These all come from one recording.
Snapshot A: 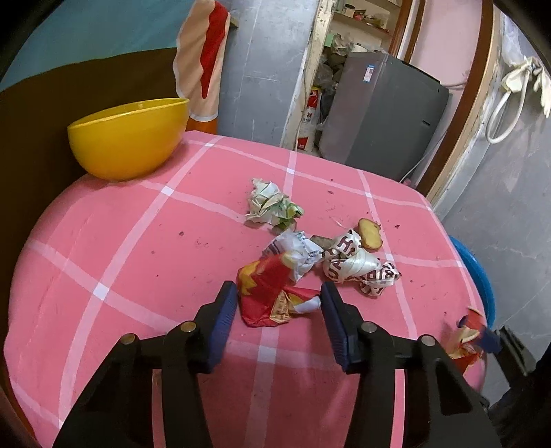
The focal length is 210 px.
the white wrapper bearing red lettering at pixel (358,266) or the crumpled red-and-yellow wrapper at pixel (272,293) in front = The crumpled red-and-yellow wrapper
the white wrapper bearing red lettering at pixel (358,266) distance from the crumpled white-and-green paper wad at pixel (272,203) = 3.0 in
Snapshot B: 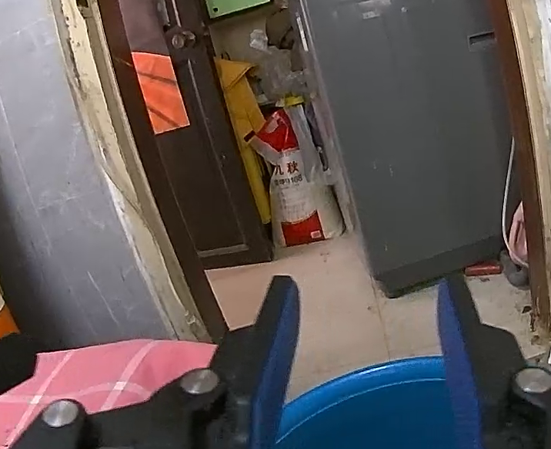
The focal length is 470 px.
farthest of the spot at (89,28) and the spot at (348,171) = The spot at (348,171)
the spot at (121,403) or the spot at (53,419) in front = The spot at (53,419)
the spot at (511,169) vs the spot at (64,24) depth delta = 14.3 in
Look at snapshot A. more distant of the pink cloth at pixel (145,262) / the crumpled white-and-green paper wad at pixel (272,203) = The crumpled white-and-green paper wad
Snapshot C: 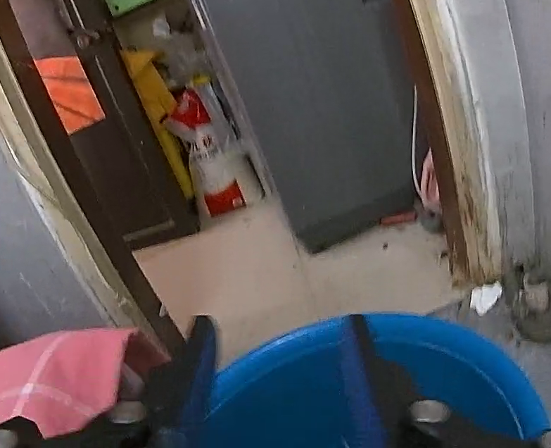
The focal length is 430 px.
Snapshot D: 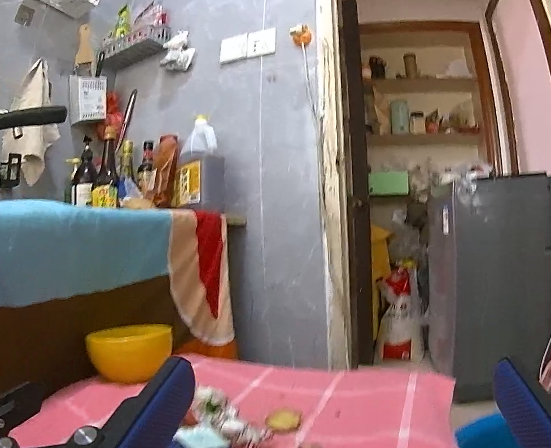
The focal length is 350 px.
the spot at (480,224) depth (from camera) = 40.2 in
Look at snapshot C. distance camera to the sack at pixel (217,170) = 61.2 in
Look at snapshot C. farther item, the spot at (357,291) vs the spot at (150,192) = The spot at (150,192)
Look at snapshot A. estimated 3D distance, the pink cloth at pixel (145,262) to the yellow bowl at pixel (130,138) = 3.9 in
